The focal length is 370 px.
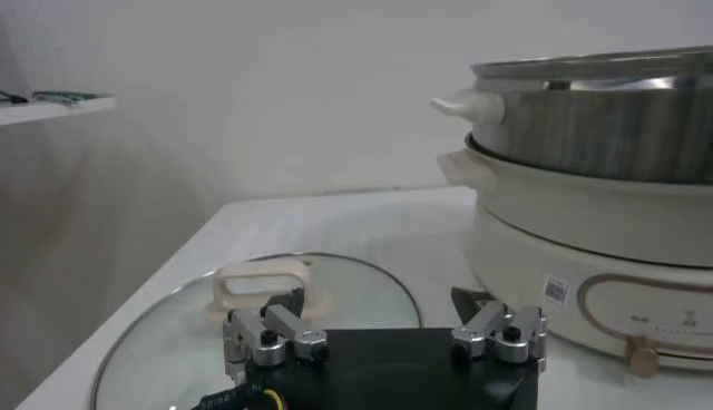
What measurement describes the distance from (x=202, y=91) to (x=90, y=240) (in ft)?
1.310

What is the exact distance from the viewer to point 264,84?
635 millimetres

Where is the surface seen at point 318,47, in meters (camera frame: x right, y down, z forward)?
(-0.071, -0.270, 0.612)

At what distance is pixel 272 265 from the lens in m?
0.323

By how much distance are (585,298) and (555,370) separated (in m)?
0.063

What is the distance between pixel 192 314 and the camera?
0.379 metres

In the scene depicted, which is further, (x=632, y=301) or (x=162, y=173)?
(x=162, y=173)

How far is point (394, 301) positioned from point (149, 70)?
579mm

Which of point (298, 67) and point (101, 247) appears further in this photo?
point (101, 247)

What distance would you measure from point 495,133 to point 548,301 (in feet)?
0.467

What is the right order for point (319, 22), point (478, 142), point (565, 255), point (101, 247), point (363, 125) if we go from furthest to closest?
point (101, 247)
point (363, 125)
point (319, 22)
point (478, 142)
point (565, 255)

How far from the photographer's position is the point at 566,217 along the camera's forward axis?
26.4 centimetres

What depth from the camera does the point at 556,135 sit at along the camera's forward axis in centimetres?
25.1

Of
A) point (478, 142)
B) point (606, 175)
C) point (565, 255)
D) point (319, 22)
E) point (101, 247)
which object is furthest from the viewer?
point (101, 247)

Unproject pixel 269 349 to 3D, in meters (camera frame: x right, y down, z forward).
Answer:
(-0.037, 0.057, 0.148)

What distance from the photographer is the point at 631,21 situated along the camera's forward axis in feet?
1.939

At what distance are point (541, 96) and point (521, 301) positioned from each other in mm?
170

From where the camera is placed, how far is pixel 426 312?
36.2cm

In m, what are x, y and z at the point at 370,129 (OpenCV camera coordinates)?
(0.019, -0.142, 0.662)

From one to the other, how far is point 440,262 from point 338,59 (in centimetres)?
38.5

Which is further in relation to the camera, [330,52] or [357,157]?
[357,157]

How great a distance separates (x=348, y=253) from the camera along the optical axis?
1.592 ft

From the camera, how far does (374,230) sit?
1.796ft
